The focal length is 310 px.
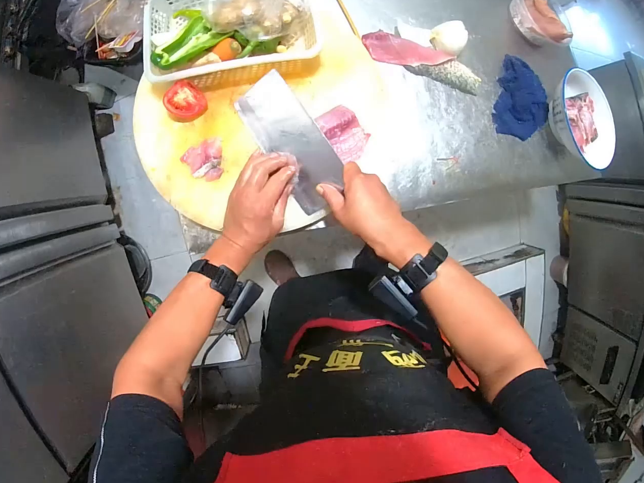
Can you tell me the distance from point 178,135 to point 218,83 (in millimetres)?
109

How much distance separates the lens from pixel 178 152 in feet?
1.490

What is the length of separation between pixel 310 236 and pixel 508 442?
53.50 inches

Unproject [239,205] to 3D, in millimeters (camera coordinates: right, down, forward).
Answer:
(-111, -49, 413)

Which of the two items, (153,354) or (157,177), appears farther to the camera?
(157,177)

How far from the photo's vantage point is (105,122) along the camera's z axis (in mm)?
1144

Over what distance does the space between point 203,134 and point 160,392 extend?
0.386 metres

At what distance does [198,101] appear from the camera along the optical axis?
16.50 inches

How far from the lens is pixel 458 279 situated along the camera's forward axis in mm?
337

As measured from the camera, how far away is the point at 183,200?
1.517 feet

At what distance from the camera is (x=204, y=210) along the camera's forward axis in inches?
18.47

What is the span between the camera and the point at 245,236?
41.7 cm

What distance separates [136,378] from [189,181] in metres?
0.312

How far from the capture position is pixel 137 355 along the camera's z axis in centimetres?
27.7

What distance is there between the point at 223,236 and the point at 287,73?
0.281m

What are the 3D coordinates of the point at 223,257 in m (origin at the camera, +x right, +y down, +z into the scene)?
(-0.132, 0.021, 0.405)

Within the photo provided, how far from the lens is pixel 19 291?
50.1 centimetres

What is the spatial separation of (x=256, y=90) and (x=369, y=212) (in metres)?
0.247

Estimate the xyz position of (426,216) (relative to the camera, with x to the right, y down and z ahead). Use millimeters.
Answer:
(494, -117, 1424)

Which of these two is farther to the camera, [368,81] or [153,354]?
[368,81]
